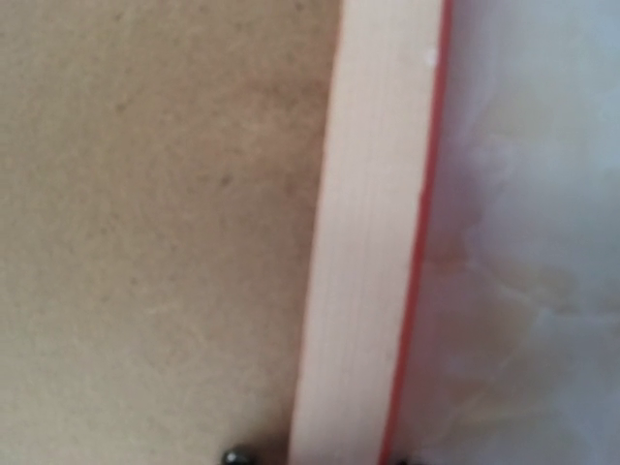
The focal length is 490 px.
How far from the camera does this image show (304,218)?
8.8cm

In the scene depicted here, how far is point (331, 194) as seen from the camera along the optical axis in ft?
0.249

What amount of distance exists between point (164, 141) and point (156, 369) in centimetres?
4.8

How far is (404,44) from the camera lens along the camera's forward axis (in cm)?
7.0

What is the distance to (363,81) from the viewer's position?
2.85 inches

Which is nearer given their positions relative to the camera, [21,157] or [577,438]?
[577,438]

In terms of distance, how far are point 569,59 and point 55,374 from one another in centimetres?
12.9

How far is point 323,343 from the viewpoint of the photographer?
7.9 centimetres

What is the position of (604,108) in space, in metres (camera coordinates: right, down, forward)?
(0.053, -0.022, 0.079)

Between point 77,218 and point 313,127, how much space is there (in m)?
0.056

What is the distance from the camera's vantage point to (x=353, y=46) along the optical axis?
0.237ft

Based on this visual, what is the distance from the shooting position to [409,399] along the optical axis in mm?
94

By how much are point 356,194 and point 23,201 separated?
0.263 feet

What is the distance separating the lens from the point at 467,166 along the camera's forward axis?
8.8 centimetres

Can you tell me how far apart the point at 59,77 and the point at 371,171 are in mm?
75

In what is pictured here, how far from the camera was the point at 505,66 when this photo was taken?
0.084 m

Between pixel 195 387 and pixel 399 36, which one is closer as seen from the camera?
pixel 399 36

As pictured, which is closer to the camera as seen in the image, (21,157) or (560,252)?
(560,252)

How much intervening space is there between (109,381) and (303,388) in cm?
5.0

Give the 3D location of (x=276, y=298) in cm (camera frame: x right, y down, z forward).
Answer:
(-0.5, 1.2, 9.1)

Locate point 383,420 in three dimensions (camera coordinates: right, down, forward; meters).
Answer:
(0.013, 0.030, 0.077)
